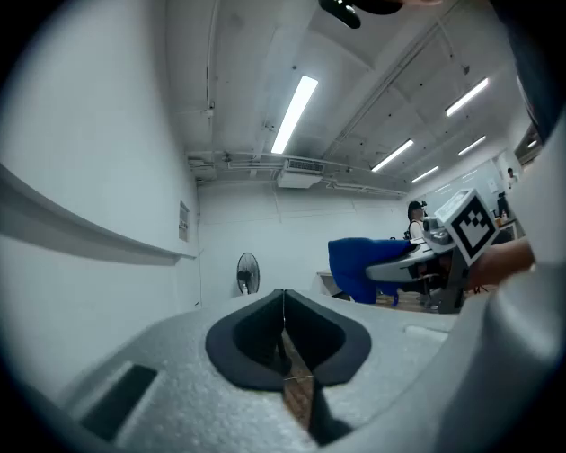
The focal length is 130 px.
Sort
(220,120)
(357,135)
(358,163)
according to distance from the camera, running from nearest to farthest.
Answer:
1. (220,120)
2. (357,135)
3. (358,163)

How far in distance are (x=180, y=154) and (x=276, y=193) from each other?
2.19m

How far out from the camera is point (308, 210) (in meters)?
3.43

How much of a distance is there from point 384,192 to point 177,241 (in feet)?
20.90

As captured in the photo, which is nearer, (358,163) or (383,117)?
(383,117)

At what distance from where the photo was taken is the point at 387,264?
0.15 m

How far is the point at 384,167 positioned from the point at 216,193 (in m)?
5.01

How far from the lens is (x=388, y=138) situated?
2735mm

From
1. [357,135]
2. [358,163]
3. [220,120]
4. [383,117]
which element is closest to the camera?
[220,120]

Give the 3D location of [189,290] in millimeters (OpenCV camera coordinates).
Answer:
(-1489, 1031, 1796)

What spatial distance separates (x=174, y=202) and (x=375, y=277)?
2.03 m

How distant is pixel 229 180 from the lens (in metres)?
2.84

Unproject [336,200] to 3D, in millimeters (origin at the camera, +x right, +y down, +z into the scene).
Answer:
(1590, -760, 3837)

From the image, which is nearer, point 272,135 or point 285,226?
point 272,135

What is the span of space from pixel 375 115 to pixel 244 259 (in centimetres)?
401.7

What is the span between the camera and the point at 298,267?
2934mm

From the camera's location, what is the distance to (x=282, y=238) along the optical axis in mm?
3006

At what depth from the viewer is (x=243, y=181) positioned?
116.98 inches

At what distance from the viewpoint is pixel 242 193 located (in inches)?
117.75

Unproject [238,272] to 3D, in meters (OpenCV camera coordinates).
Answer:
(-0.777, 0.814, 2.249)

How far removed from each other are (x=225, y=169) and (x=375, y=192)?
16.345ft

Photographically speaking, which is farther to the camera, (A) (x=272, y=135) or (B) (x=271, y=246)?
(B) (x=271, y=246)

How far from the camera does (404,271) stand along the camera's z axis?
13.7cm
